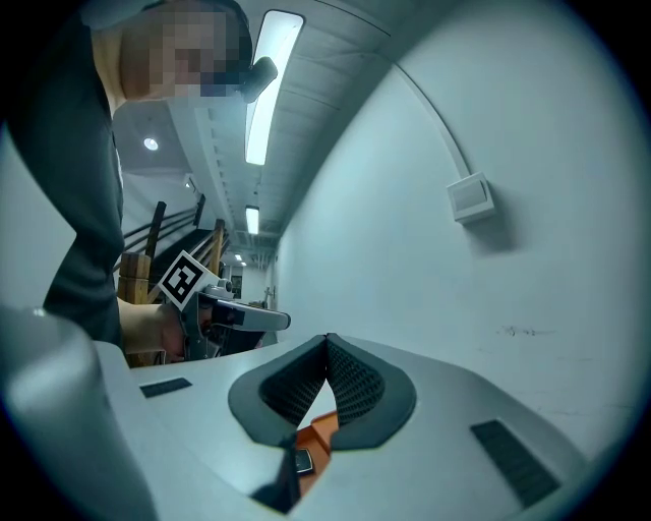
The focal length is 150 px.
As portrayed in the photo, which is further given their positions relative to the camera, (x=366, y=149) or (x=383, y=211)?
(x=366, y=149)

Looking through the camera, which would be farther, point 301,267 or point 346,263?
point 301,267

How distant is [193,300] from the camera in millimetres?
165

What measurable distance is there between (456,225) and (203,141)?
192.4 cm

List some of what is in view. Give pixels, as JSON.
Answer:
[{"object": "box", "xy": [320, 430]}]

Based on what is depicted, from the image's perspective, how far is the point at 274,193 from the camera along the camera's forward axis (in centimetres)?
227.7

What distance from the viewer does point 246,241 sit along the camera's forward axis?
3.64m

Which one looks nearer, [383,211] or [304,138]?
[383,211]

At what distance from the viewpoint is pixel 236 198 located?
7.674ft

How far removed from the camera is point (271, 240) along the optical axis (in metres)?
3.76

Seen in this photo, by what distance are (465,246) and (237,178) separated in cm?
247.7

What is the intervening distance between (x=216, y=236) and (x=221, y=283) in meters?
3.00

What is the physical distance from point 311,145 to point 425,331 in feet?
5.90

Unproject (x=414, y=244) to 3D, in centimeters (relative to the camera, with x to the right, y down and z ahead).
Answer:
(25.1, -4.4, 40.2)

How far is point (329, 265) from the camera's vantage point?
922mm

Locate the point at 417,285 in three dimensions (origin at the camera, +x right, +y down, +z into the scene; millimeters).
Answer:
(249, 69, 381)

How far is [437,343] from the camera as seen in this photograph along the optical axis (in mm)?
299

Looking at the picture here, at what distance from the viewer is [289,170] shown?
5.846ft
